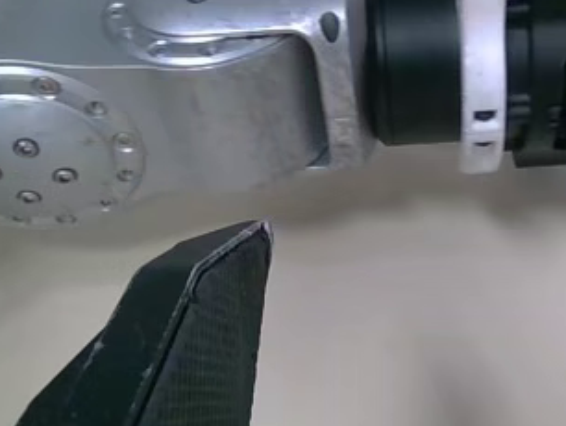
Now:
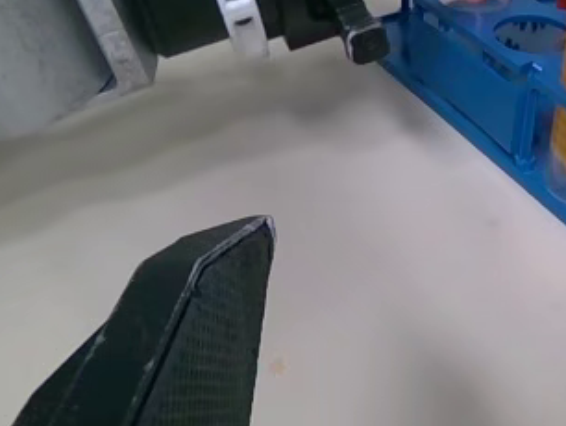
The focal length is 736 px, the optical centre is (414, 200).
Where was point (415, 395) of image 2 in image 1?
[512, 400]
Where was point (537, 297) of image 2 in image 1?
out of view
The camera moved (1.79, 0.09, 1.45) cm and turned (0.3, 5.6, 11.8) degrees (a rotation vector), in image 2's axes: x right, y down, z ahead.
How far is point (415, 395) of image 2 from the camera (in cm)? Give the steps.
Same point in image 1: (512, 400)
Lens distortion: small
Corrected for the turn = (512, 400) rotated by (-0.3, -5.6, -11.8) degrees = (479, 385)
Disparity in x = 479 - 415 = 64 px
Pixels from centre = 479 - 414 = 65 px
Depth = (focal length * move right - pixels from centre * move ahead) / disparity = (736 * 1.79 - 65 * 1.45) / 64 = (1317.44 - 94.25) / 64 = 1223.19 / 64 = 19.1 cm
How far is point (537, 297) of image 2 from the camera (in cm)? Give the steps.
Same point in image 1: out of view, so can't triangulate
Depth by eye ~ 21.9 cm
